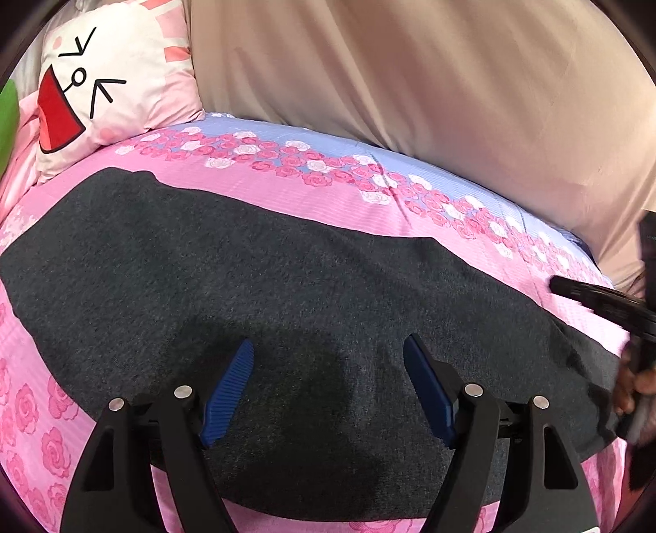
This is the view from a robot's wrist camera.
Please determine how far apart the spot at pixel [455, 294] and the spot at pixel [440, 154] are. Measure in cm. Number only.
31.0
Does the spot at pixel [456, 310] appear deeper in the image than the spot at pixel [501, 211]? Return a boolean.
false
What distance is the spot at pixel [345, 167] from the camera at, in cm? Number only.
31.3
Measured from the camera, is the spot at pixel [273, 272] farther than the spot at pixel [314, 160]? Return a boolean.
false
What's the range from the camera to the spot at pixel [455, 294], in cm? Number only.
18.4
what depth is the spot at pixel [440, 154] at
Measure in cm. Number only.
37.4
